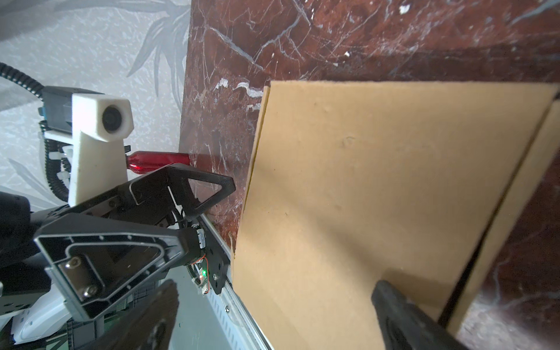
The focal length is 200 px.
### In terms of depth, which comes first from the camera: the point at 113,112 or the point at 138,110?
The point at 113,112 is the nearer one.

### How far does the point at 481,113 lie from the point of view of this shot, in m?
The depth is 0.072 m.

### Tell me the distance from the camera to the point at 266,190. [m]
Looks like 0.162 m.

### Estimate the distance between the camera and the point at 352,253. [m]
Depth: 0.106 m.

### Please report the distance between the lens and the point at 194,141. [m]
About 0.443 m from the camera.

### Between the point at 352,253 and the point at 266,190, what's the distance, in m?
0.079 m or so.

